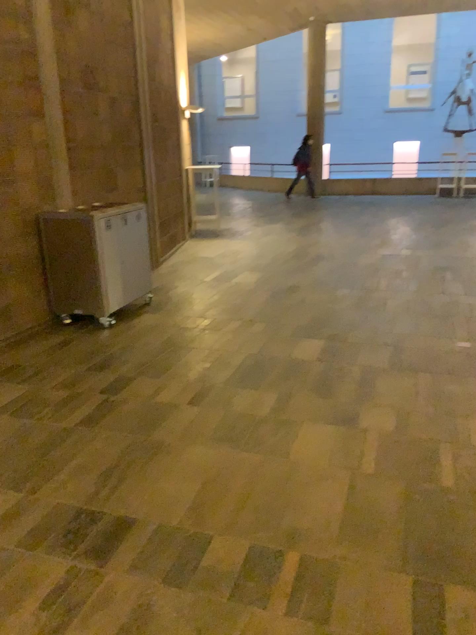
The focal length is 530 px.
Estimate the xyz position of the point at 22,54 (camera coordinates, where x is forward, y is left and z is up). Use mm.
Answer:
(4359, 1774, 2114)

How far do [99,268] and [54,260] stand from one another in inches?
16.1

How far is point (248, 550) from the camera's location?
2.07m

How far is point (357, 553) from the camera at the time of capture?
205 centimetres

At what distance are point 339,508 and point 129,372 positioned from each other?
1.97 metres

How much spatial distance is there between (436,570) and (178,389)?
1944mm

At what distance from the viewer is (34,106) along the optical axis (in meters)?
4.55

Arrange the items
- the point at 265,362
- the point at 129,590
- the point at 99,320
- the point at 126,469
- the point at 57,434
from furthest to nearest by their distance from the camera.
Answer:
1. the point at 99,320
2. the point at 265,362
3. the point at 57,434
4. the point at 126,469
5. the point at 129,590

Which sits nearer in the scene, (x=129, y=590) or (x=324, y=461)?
(x=129, y=590)

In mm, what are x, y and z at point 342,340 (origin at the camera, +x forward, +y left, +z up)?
(4289, -855, -238)

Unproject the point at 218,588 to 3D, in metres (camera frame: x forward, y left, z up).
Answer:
(1.90, 0.07, -1.00)

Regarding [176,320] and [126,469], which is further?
[176,320]

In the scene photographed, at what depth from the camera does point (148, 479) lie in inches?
100

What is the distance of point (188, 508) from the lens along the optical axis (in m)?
2.33

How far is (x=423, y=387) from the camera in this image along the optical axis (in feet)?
11.3

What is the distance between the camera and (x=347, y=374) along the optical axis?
12.0 ft

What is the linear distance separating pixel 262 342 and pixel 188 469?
1.80m

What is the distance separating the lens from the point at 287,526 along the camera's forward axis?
221 centimetres

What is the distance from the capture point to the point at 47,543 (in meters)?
2.14

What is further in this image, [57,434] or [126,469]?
[57,434]

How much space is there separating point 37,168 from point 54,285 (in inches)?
41.0

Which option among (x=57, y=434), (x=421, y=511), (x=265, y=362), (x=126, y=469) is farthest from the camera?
(x=265, y=362)

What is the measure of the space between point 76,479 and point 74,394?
979mm
